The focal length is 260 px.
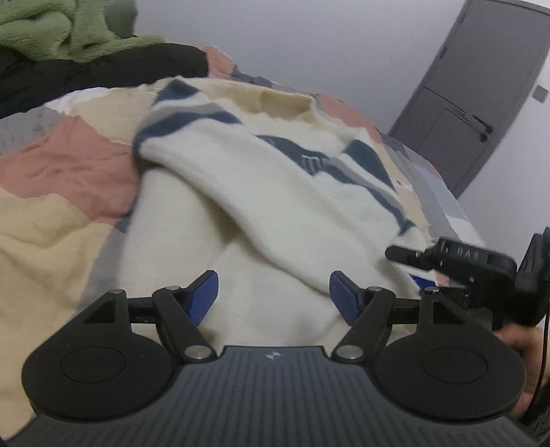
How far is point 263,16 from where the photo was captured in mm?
1315

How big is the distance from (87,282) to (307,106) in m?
0.54

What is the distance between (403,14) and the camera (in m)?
1.23

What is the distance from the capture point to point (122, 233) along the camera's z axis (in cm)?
23.1

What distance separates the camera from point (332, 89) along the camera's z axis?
1.69 m

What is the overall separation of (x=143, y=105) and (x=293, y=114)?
0.33 meters

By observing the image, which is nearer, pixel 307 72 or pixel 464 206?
pixel 464 206

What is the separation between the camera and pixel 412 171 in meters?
0.74

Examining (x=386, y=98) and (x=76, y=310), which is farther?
(x=386, y=98)

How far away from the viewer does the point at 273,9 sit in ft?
4.20

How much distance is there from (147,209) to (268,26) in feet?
5.57

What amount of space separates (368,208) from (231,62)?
70.8cm

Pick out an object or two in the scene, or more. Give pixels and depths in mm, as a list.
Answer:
- patchwork bedspread [58, 206]: 189 mm

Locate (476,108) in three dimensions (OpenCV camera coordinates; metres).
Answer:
(1.220, -0.641, 1.075)

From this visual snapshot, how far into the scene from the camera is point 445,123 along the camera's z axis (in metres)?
1.33

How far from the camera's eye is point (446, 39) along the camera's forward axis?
129.5cm

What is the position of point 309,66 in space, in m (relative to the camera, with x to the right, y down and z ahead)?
(0.252, -1.050, 1.573)

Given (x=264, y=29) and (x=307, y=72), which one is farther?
(x=307, y=72)
